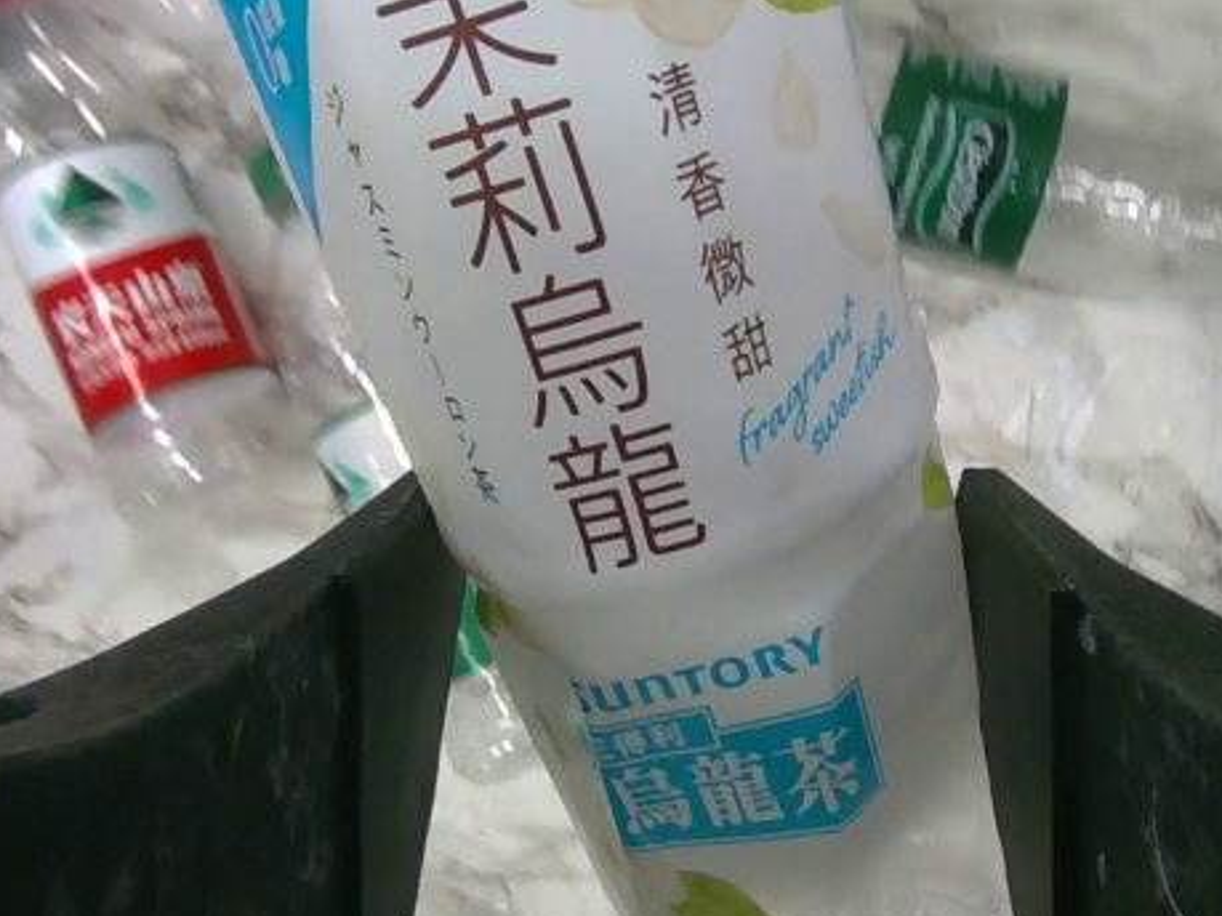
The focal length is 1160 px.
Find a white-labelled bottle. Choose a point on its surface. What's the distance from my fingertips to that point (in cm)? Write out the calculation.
Where the fingertips would meet: at (711, 486), depth: about 14.9 cm
White-labelled bottle: at (118, 254), depth: about 37.7 cm
Forward = object depth - fingertip depth = 37.7 - 14.9 = 22.8 cm
Right of the fingertips: about -20.6 cm
Down from the fingertips: about -4.8 cm
Total distance = sqrt(forward^2 + right^2 + down^2) = sqrt(22.8^2 + (-20.6)^2 + (-4.8)^2) = 31.1 cm
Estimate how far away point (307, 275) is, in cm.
43.4
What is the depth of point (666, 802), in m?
0.132
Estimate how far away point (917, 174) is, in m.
0.357
